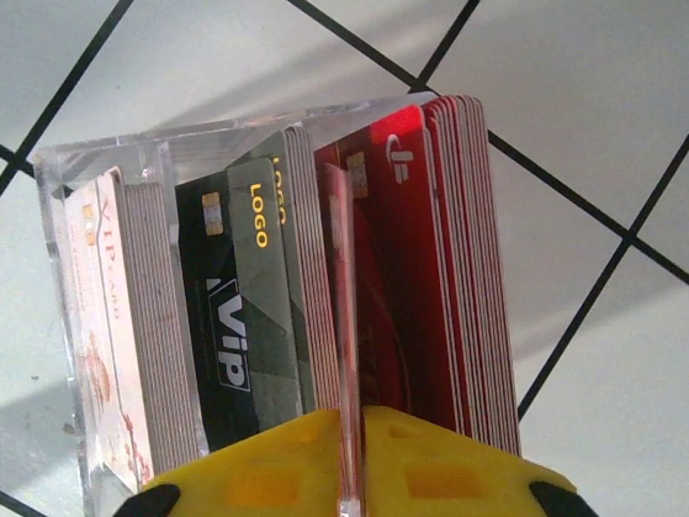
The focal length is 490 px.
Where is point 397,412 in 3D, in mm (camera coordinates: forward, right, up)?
(85, 9, -27)

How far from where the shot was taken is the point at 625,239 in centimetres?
18.8

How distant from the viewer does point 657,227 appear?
189mm

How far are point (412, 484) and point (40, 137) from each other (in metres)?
0.164

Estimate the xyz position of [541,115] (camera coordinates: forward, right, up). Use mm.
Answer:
(182, 74, 54)

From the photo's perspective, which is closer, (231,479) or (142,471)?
(231,479)

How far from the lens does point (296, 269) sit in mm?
107

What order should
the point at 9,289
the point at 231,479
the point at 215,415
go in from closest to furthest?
1. the point at 231,479
2. the point at 215,415
3. the point at 9,289

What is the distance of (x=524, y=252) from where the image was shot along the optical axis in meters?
0.183

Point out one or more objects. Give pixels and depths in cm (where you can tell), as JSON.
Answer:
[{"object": "clear box", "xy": [69, 186]}, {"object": "thin sheet", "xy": [339, 273], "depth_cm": 10.7}]

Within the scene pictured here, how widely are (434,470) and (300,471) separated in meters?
0.019

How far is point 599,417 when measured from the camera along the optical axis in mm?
190

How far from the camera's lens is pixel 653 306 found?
7.50 inches

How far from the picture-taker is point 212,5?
6.57 inches

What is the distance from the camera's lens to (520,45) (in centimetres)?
18.0

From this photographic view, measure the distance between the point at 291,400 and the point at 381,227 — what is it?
1.78 inches

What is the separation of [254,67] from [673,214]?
0.169 meters

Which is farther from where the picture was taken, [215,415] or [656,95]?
[656,95]
